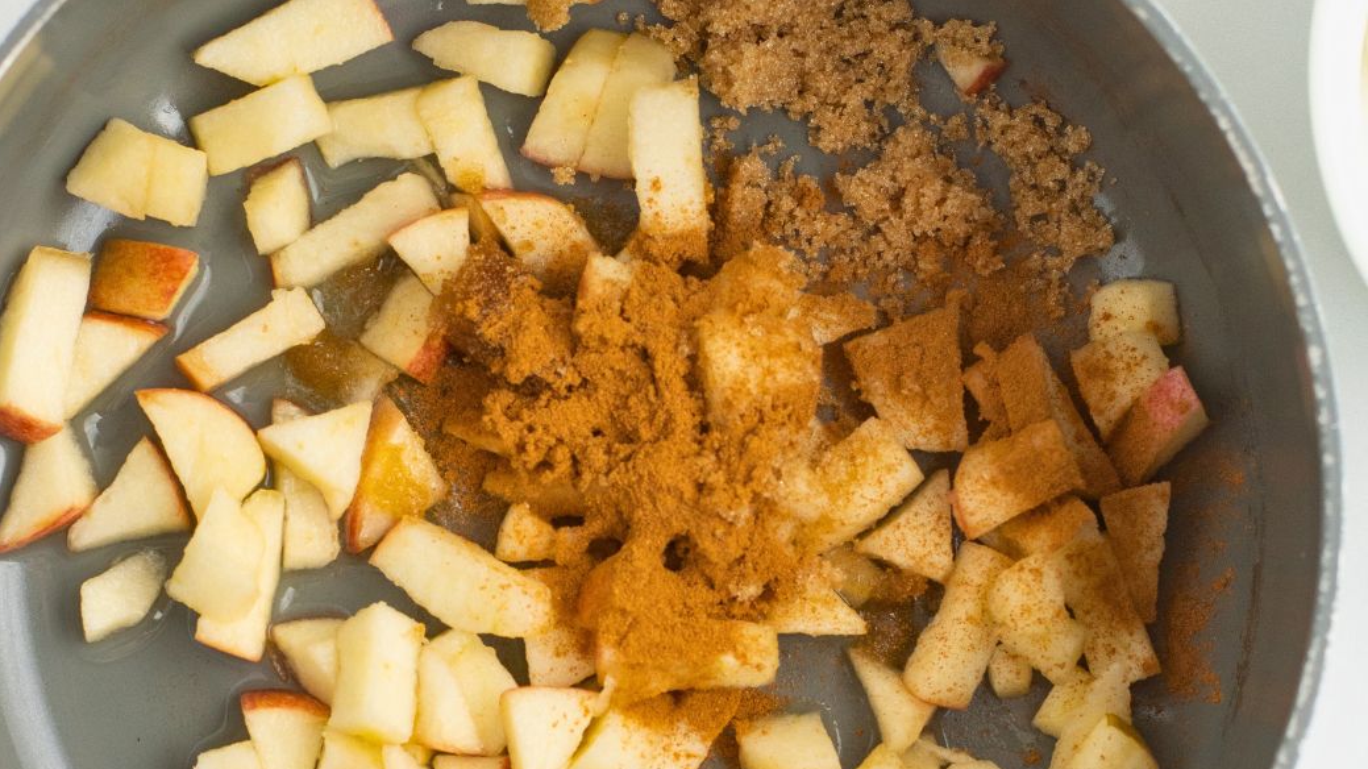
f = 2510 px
Measure how far the diced apple piece at x=33, y=349 and the point at x=246, y=177 are from each other. I need it in cm. 4.0 centimetres
What's the camera's distance to the diced apple piece at x=33, y=349 (cm)? 34.6 centimetres
Is distance camera to the gray nonstick pan interior at x=152, y=699 smaller than 30 centimetres? Answer yes or no. no
